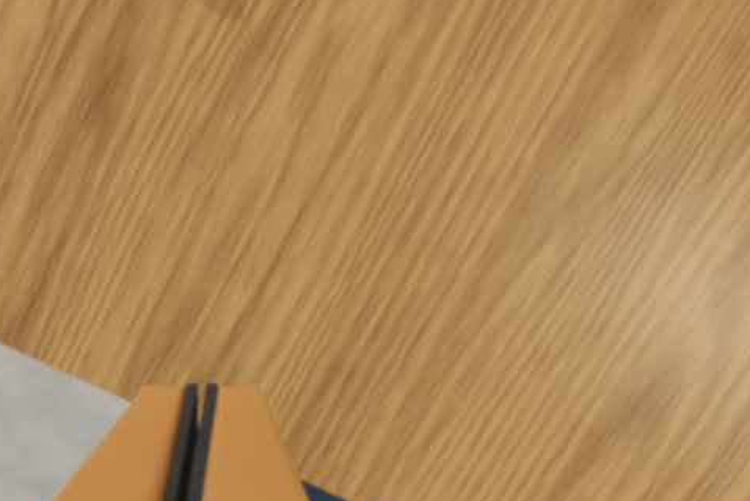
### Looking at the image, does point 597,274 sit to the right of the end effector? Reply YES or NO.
YES

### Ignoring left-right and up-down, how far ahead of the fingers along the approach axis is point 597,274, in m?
approximately 0.17 m

